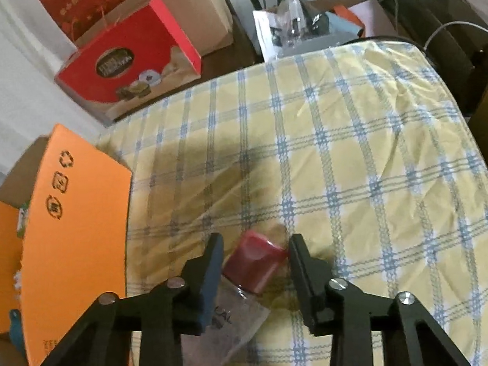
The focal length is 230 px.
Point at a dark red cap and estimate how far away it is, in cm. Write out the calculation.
Position in the image: (255, 259)
Edges: (234, 250), (272, 275)
Apparent size = √((272 − 234)² + (275 − 250)²) = 45 px
True size ≈ 2.3 cm
Depth = focal length × true size / apparent size = 230 × 2.3 / 45 = 11.8 cm
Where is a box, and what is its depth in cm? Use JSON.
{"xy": [143, 55], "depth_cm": 42.1}
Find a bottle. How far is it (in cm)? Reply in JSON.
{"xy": [238, 317], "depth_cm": 10.3}
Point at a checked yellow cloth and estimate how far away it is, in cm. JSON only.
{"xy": [349, 148], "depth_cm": 14.6}
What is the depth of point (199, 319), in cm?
6.5
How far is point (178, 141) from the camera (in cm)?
19.8
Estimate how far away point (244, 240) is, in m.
0.116
